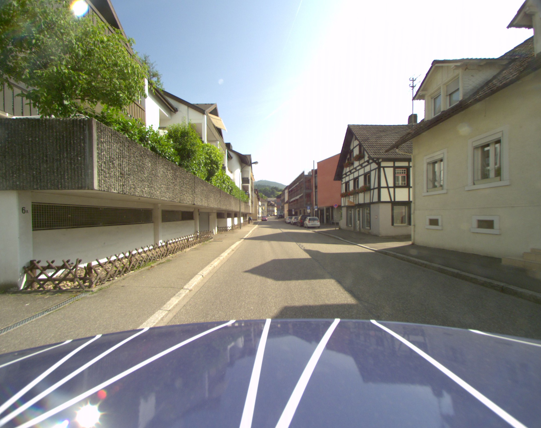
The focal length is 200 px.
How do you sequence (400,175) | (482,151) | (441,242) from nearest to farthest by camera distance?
1. (482,151)
2. (441,242)
3. (400,175)

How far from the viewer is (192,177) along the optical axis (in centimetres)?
950

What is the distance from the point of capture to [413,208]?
394 inches

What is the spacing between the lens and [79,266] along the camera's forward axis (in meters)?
5.27

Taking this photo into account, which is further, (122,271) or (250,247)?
(250,247)

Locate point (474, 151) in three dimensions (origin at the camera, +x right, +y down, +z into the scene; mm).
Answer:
(7113, -2159, 7162)

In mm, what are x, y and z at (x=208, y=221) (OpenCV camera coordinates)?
(-5614, 652, 18154)

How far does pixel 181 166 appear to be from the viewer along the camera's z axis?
771 cm

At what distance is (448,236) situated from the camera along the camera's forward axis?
322 inches

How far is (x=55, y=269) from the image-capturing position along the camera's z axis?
15.3 feet

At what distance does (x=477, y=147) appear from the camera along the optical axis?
23.3ft

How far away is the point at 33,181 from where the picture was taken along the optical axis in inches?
142

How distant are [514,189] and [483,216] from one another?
45.0 inches

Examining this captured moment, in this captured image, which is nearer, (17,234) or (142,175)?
(17,234)

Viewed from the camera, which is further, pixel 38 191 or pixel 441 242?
pixel 441 242

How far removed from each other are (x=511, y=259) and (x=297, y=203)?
50610 mm

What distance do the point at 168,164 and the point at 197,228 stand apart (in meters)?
7.67

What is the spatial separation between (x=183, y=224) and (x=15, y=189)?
8.39m

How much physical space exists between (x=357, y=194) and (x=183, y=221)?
13725mm

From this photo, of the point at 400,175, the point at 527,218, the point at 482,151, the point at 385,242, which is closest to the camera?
the point at 527,218

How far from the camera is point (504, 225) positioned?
619 cm

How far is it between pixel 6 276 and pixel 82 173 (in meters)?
2.46

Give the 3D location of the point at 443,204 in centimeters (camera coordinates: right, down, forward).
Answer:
(714, -38, 845)
